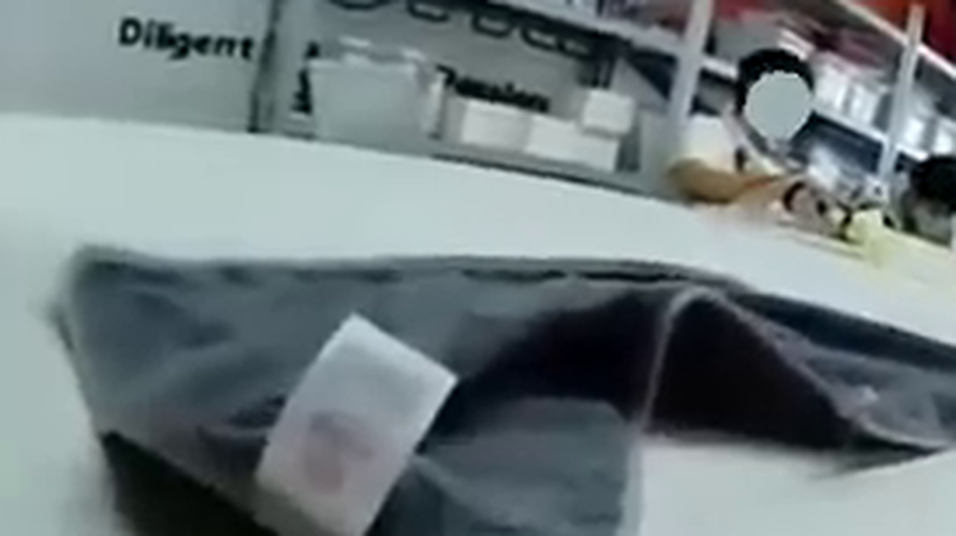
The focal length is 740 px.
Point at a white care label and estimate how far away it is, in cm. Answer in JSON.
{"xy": [369, 397], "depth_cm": 16.4}
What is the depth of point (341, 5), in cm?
264.8
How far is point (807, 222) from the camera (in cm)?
157.4
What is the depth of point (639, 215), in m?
1.17
